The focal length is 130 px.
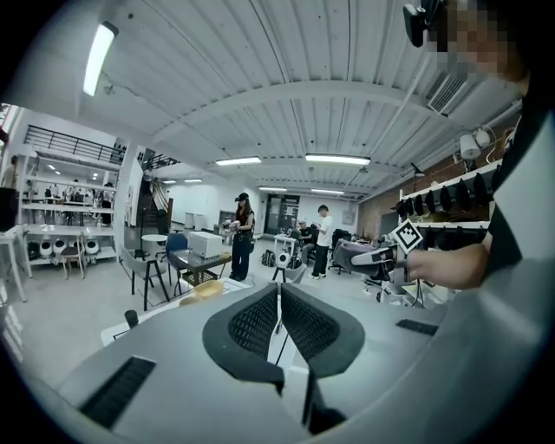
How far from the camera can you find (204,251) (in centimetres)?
151.7

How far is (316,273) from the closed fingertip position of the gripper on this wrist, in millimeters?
3565

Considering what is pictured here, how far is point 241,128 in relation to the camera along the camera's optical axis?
238.1 centimetres

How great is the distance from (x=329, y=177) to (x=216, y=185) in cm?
463.9

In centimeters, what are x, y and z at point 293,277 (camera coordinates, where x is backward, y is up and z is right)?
(-165.7, -74.7, 20.9)

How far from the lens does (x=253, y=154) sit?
3552 mm

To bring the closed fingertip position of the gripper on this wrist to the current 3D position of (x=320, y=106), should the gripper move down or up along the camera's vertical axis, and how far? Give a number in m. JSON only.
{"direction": "up", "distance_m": 1.816}

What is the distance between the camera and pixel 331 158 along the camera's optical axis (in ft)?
7.827

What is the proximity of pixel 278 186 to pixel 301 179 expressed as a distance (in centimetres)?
101.7

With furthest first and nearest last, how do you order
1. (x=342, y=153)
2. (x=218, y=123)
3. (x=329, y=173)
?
(x=329, y=173) → (x=342, y=153) → (x=218, y=123)

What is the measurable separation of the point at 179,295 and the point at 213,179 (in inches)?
191.50

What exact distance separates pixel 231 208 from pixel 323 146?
13.220 ft

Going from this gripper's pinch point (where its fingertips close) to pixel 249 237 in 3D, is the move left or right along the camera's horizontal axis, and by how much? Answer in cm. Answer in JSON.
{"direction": "left", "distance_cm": 54.9}

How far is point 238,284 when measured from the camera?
847mm

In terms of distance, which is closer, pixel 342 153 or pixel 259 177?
pixel 342 153

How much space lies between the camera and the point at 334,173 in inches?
163.73

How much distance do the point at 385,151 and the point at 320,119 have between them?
1767 millimetres

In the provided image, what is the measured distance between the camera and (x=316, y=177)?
4853 mm

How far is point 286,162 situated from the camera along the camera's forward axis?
11.497ft

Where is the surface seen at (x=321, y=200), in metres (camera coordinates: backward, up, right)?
(-5.284, 0.853, 1.815)

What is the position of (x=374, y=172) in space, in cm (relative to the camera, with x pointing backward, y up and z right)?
(-339.3, 152.4, 298.9)

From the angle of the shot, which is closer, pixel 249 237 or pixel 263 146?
pixel 249 237

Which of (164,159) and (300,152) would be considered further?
(164,159)

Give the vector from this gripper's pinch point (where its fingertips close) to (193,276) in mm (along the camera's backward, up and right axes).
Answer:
(-1192, -587, -981)

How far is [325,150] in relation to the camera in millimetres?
2888

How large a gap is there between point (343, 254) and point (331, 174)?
4740 millimetres

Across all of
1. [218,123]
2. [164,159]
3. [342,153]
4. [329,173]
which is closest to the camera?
[218,123]
